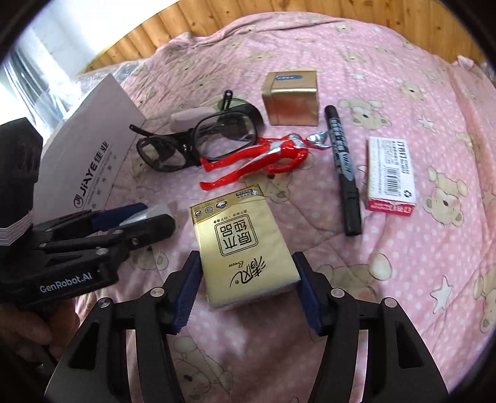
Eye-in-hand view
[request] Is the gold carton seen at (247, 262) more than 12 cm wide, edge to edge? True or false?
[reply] false
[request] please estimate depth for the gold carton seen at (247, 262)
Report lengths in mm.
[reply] 104 mm
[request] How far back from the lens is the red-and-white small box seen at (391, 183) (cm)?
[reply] 10.5 cm
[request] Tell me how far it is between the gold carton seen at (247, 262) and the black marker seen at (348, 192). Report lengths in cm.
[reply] 8.7 cm
